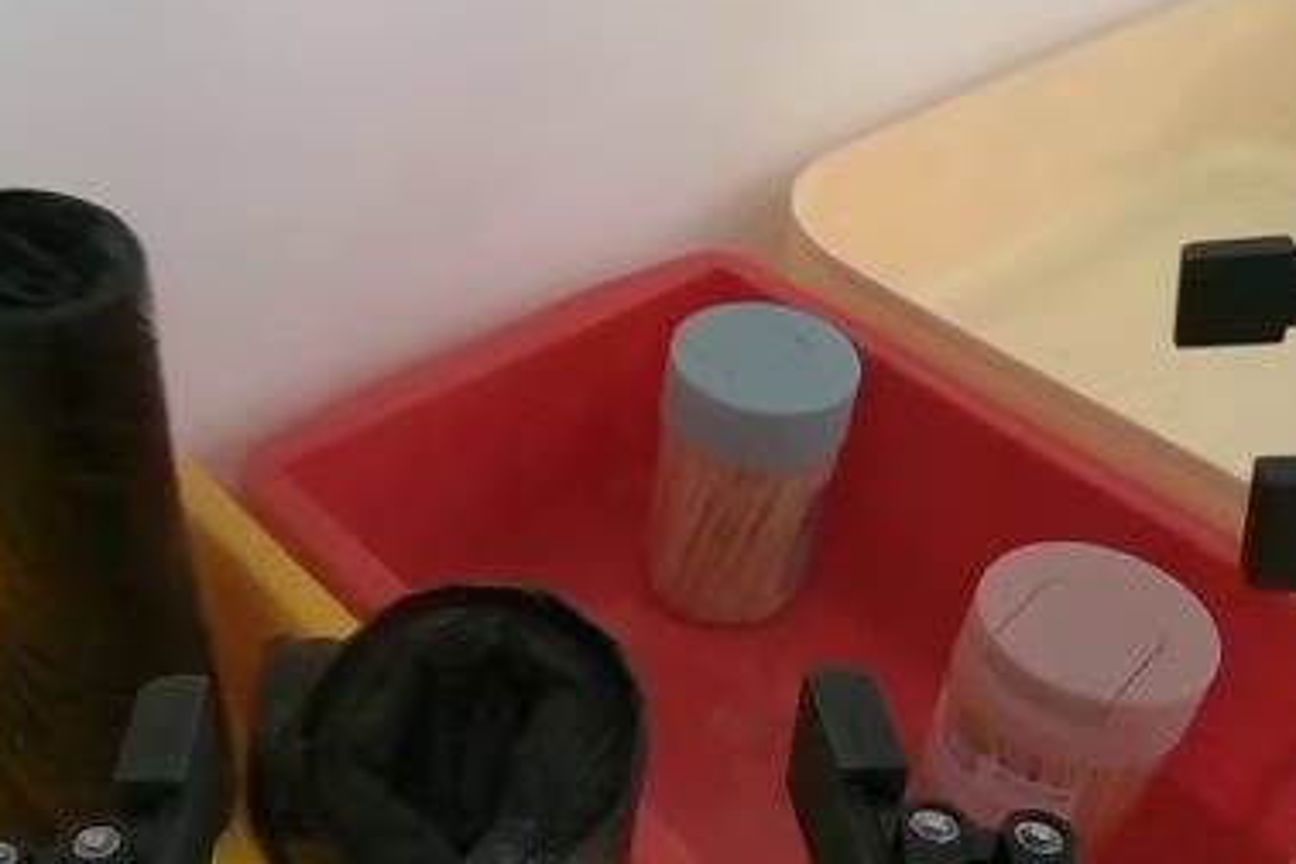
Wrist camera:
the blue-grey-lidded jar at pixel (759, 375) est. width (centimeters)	4.3
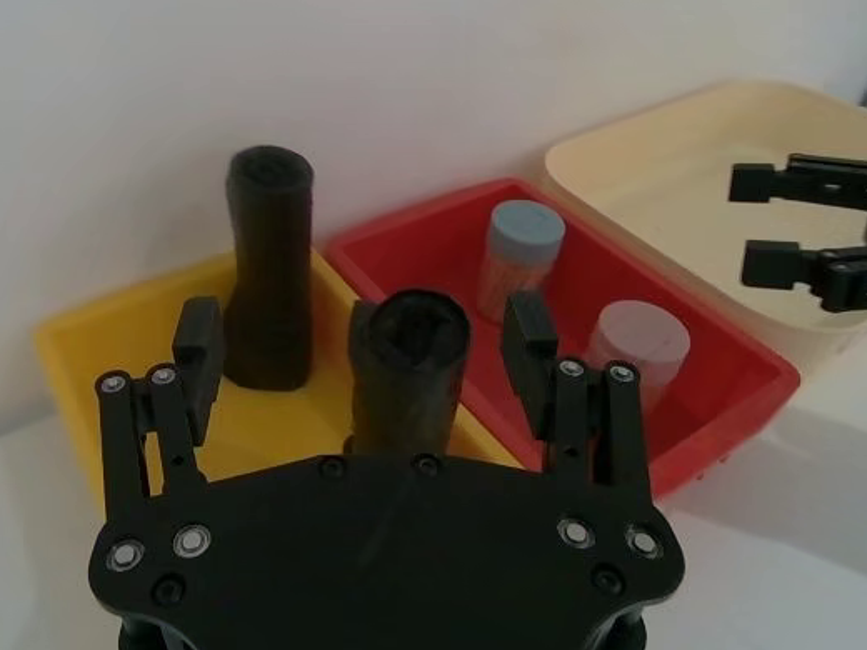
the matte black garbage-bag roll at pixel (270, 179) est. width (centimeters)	4.0
